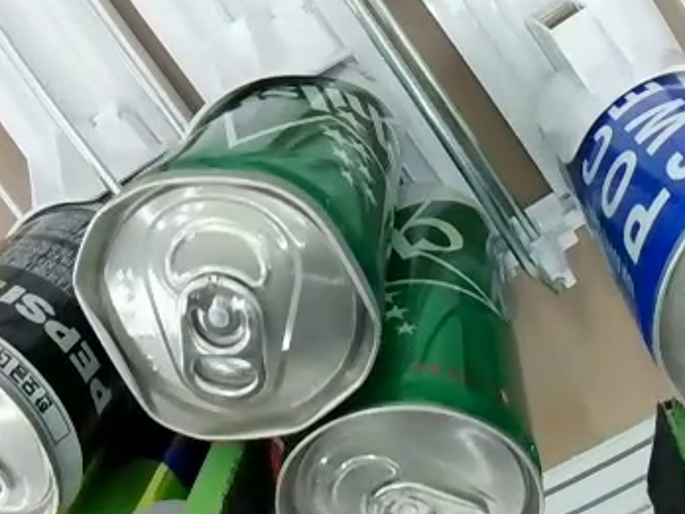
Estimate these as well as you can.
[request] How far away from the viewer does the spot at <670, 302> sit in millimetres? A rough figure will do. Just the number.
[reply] 108
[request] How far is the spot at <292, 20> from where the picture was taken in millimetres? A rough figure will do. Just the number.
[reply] 225
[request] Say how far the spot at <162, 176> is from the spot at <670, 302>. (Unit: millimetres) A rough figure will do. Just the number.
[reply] 85
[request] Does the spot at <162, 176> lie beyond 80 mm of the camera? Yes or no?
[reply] Yes
